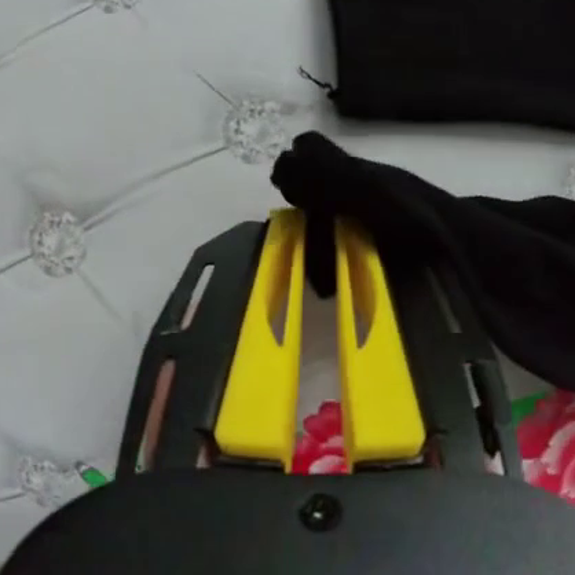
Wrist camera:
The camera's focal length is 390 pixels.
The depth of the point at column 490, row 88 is 172 mm.
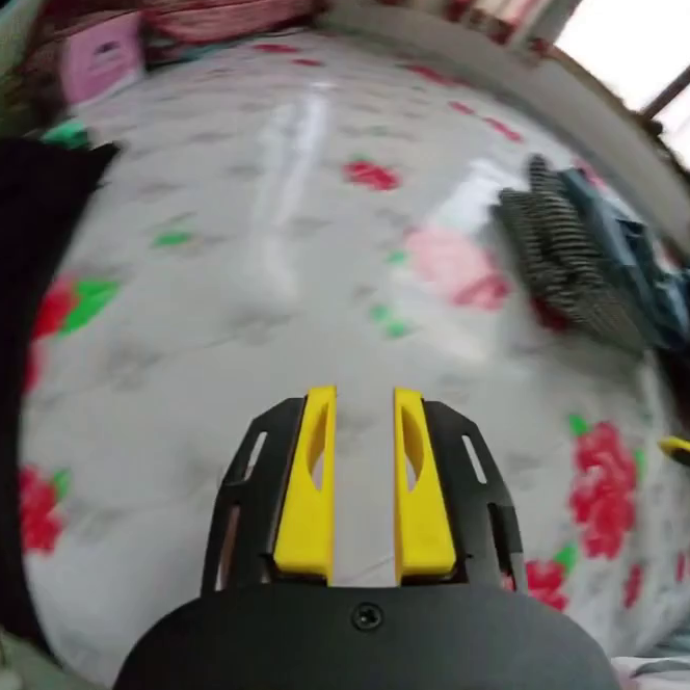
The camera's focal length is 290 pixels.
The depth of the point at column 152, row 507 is 171 mm.
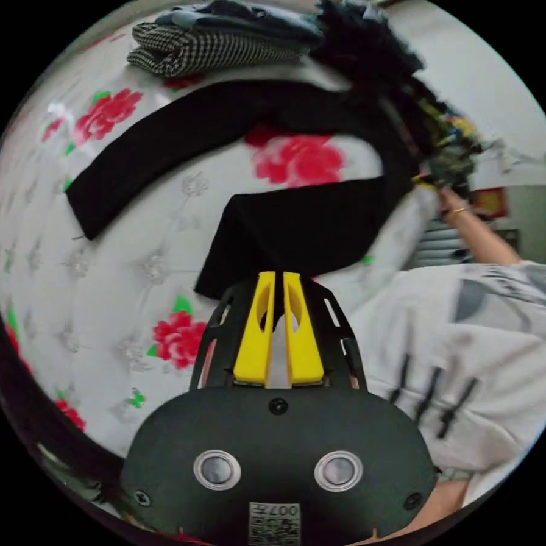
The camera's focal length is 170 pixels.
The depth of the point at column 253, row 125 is 223 mm.
